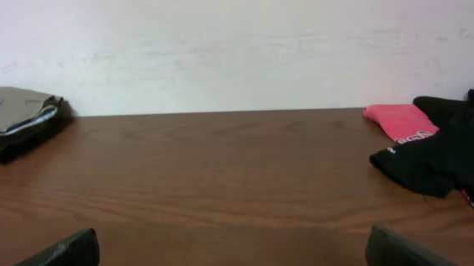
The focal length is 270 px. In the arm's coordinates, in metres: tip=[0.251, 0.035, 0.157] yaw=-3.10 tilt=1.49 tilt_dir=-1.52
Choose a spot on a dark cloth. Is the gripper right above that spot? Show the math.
Dark cloth: at (437, 164)
Going straight down, the gripper lands: below the image
Error right in the image: about 0.252 m
Error up in the image: about 0.233 m
Image right, in the arm's axes = (cos(yaw), sin(yaw)) = (cos(-3.10), sin(-3.10)) = (-0.999, -0.042)
Image up, in the arm's axes = (-sin(yaw), cos(yaw)) = (0.042, -0.999)
Move = error right * image right + error up * image up = 0.252 * (-0.999, -0.042) + 0.233 * (0.042, -0.999) = (-0.242, -0.243) m
New position = tip + move = (0.251, 0.035) + (-0.242, -0.243) = (0.009, -0.208) m
Length of the move = sqrt((-0.242)^2 + (-0.243)^2) = 0.343 m
Lined up (within 0.02 m)? 0.343 >= 0.02, so no
